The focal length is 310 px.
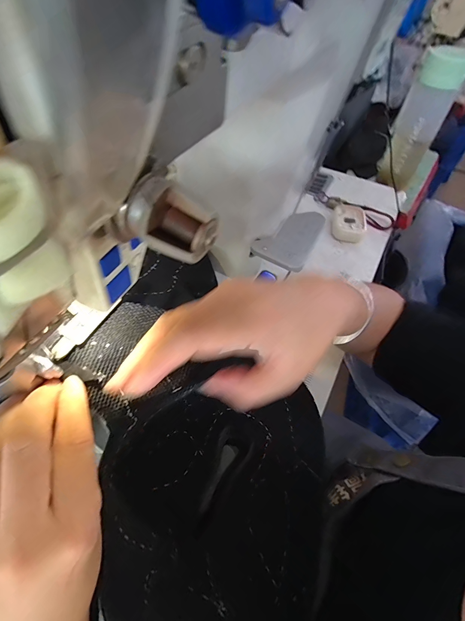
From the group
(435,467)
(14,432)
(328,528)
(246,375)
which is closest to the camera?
(14,432)

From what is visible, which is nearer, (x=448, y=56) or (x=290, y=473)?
(x=290, y=473)

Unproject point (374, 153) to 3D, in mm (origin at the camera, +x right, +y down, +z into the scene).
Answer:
(336, -373, 744)

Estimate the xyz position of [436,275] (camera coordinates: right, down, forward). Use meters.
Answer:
(0.424, -0.073, 0.652)

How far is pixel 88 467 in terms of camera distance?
0.152m

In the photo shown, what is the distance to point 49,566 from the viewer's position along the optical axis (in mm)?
129

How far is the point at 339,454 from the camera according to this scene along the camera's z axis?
0.490 metres

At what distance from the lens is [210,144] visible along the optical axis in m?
0.314

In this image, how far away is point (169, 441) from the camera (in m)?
0.299

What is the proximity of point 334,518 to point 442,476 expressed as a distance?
0.324 ft

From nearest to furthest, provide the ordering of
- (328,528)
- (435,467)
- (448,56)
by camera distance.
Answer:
(435,467), (328,528), (448,56)

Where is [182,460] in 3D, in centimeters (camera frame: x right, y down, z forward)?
(-4.7, 14.0, 29.3)

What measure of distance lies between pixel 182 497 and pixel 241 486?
0.053 m

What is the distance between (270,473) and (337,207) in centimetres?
45.4

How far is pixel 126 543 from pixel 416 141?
733 millimetres

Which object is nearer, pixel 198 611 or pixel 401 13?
pixel 198 611

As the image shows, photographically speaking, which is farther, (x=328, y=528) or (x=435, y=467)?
(x=328, y=528)

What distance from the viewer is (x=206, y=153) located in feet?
1.056

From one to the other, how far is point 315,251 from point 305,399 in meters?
0.250

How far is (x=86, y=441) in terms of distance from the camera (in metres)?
0.156

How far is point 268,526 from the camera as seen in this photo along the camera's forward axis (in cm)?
27.2

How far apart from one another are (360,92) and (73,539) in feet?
2.883

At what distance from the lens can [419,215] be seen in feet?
2.415
